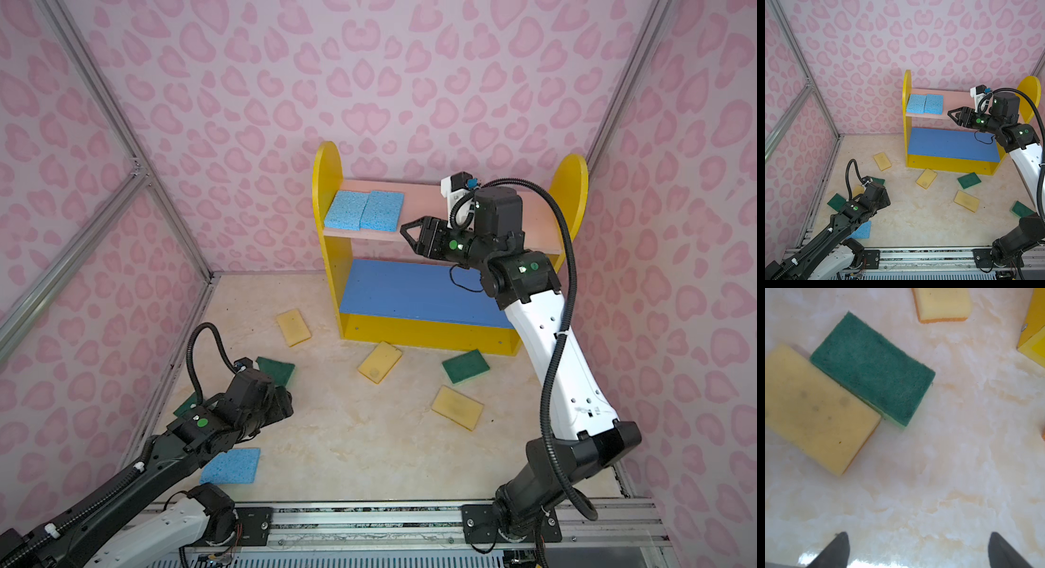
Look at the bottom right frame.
Give the lateral move that would center the gripper on the smooth yellow sponge seen at (x=802, y=408). (in cm) Roughly is fine. Write numbers in words. -> Eleven centimetres to the left.
By how much, and which way, is the fuzzy green scouring sponge seen at (x=873, y=367) off to the side of the gripper (cm)? Roughly is fine. Write numbers in words. -> Four centimetres to the left.
The fuzzy green scouring sponge seen at (x=873, y=367): how far above or below the gripper axis, as the wrist camera sees it (cm)? Roughly is fine. Write numbers in words. -> Seven centimetres up.
Compute the distance along the gripper's forward axis from the finger tips to the smooth yellow sponge seen at (x=802, y=408). (in cm) Roughly is fine. Write numbers in words. -> Ten centimetres.
fingertips to the fuzzy green scouring sponge seen at (x=873, y=367), forward component along the tool axis only (cm)? Roughly is fine. Write numbers in words. -> Fourteen centimetres.
In the picture from the camera on the wrist, what's the up/down difference between the smooth yellow sponge seen at (x=802, y=408) and the gripper's direction line (cm)? Roughly is fine. Write numbers in words. -> Four centimetres up.
